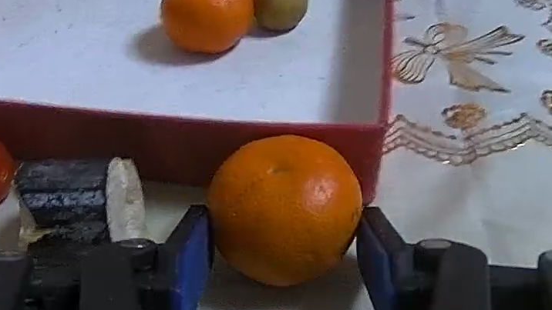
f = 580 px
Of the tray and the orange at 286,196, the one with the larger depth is the tray.
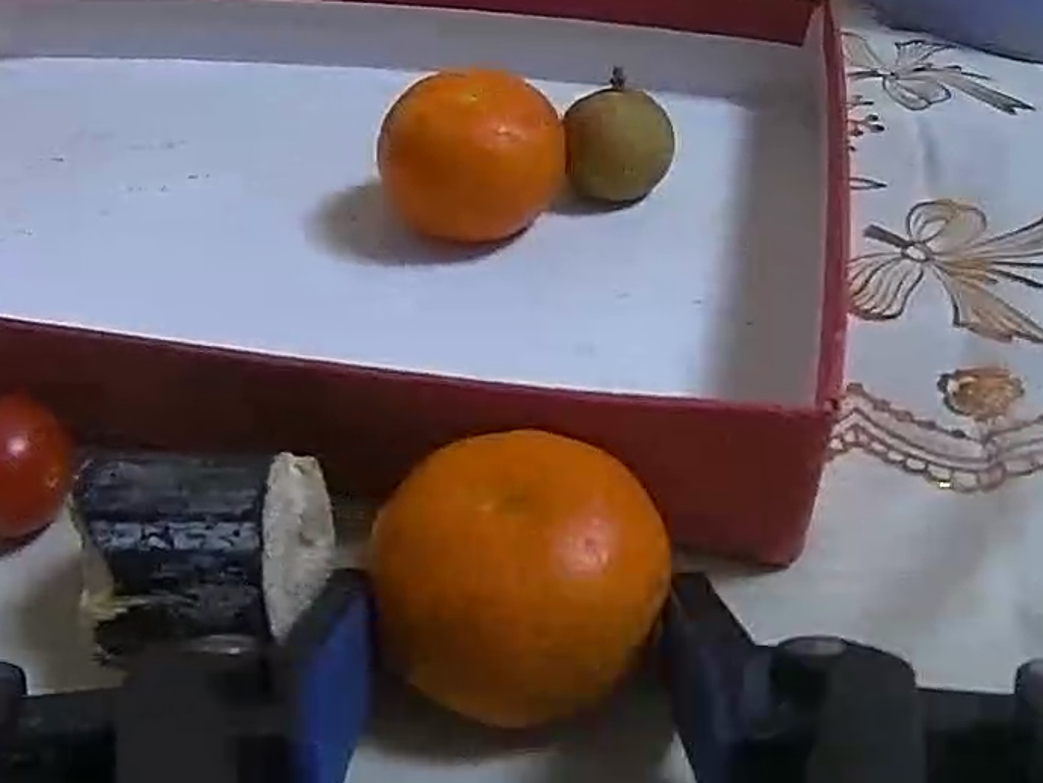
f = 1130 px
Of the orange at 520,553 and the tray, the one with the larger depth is the tray.
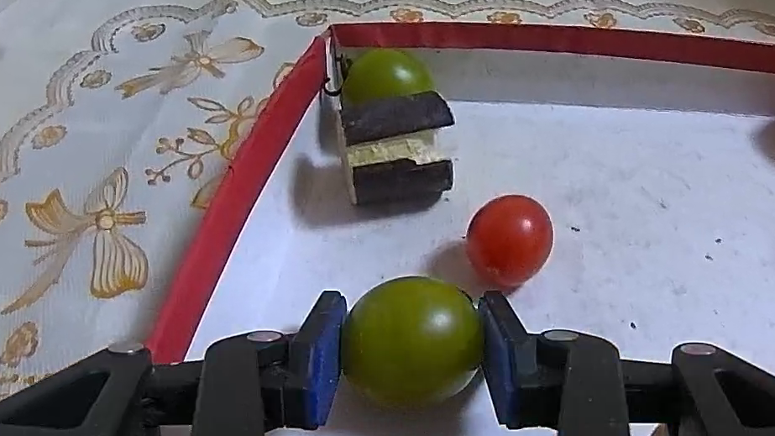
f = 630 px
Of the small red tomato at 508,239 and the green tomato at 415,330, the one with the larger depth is the small red tomato.
